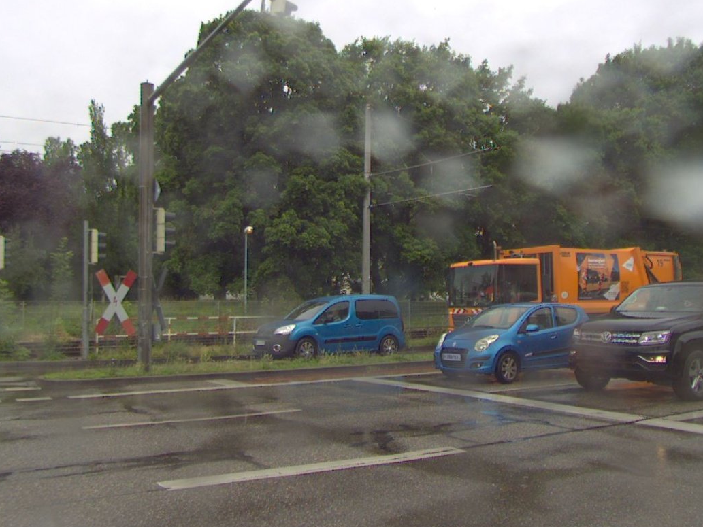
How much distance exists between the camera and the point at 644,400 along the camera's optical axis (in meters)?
10.00

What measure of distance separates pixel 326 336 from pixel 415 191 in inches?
829

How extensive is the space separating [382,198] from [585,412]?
31.8 meters

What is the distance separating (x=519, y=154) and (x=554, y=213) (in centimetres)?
427

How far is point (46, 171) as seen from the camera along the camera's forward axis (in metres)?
39.4

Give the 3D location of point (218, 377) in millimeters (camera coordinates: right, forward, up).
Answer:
(-2514, 12387, -2066)

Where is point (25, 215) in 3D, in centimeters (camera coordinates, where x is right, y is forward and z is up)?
(-1733, 3437, 248)

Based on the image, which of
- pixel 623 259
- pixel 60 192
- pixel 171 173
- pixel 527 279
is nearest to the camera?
pixel 527 279

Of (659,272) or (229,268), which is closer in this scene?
(659,272)

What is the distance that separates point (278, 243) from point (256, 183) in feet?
17.6

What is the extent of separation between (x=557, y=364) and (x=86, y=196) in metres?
29.1

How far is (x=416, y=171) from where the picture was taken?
46.1m

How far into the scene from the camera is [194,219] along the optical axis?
3529 centimetres

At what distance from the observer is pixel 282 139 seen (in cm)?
3517

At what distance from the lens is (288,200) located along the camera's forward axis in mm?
34116

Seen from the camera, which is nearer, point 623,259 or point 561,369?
point 561,369

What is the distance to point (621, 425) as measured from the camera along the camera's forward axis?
1038cm

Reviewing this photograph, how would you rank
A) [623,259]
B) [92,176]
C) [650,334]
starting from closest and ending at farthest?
[650,334] → [623,259] → [92,176]

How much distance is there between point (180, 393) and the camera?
13.1m

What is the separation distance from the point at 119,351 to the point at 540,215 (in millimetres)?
33479

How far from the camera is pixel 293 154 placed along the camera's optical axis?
35.9m

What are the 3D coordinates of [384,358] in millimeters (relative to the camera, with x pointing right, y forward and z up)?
(778, 15987, -2154)

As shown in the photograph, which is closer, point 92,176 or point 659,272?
point 659,272
